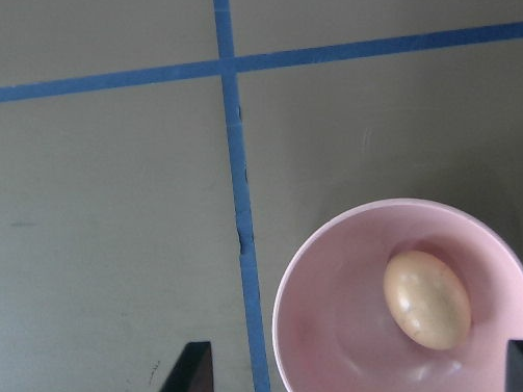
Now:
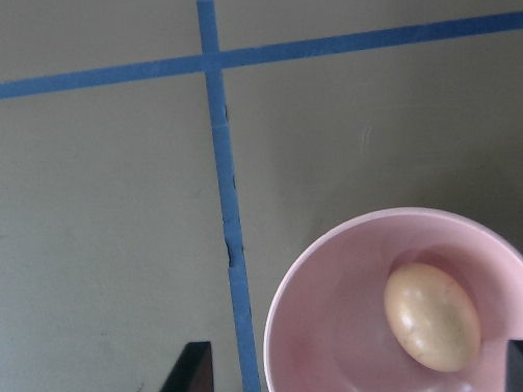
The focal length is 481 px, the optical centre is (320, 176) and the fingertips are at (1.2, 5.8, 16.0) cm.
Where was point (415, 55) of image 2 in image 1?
[412, 63]
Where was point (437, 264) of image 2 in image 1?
[432, 252]
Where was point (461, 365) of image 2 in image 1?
[452, 343]
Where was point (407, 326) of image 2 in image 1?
[405, 307]
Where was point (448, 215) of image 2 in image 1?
[442, 207]
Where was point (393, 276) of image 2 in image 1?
[392, 261]
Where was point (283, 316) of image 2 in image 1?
[289, 300]
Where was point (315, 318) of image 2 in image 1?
[319, 301]
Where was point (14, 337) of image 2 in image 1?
[41, 317]
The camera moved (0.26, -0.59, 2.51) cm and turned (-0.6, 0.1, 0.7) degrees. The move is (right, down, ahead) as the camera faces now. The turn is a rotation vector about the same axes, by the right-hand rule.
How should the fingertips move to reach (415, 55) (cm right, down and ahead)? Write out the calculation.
In image 1: (412, 63)
Lens distortion: small
With the camera's turn undone = (412, 63) rotated by (0.6, -0.1, -0.7) degrees = (410, 57)
Disparity in x = 410 - 415 = -5 px, too small to triangulate
Depth ~ 26.6 cm
Right of the camera = (x - centre x) * depth / focal length = (415 - 320) * 26.6 / 481 = 5.3 cm
Down from the camera = (y - centre y) * depth / focal length = (55 - 176) * 26.6 / 481 = -6.7 cm
From the fingertips = (right, down, depth) - fingertips = (5.3, -6.7, 26.6) - (1.2, 5.8, 16.0) = (4.1, -12.5, 10.6) cm
Between the fingers? no
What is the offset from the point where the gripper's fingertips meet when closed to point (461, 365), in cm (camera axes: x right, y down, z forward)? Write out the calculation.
In image 1: (452, 343)
Lens distortion: small
With the camera's turn undone = (452, 343) rotated by (0.6, -0.1, -0.7) degrees = (453, 336)
Disparity in y = 336 - 365 = -29 px
Pixels from centre = 336 - 176 = 160 px
Depth = (focal length * move down - pixels from centre * move ahead) / disparity = (481 * (-0.59) - 160 * 2.51) / (-29) = (-283.79 - 401.6) / (-29) = -685.39 / (-29) = 23.6 cm
Right of the camera = (x - centre x) * depth / focal length = (461 - 320) * 23.6 / 481 = 6.9 cm
Down from the camera = (y - centre y) * depth / focal length = (365 - 176) * 23.6 / 481 = 9.3 cm
From the fingertips = (right, down, depth) - fingertips = (6.9, 9.3, 23.6) - (1.2, 5.8, 16.0) = (5.7, 3.5, 7.6) cm
Between the fingers? no
